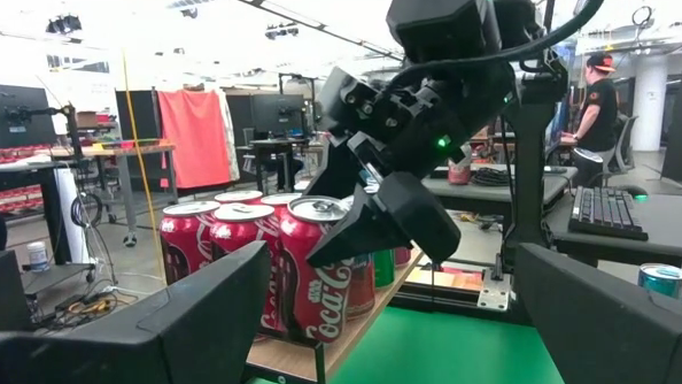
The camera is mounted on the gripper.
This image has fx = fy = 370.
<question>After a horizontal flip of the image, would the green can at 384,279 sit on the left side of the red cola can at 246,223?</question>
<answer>Yes</answer>
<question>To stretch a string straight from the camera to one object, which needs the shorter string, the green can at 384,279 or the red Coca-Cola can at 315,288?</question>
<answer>The red Coca-Cola can</answer>
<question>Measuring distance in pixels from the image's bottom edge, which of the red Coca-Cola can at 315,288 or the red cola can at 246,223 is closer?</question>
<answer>The red Coca-Cola can</answer>
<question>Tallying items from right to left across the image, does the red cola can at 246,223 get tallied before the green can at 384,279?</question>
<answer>No</answer>
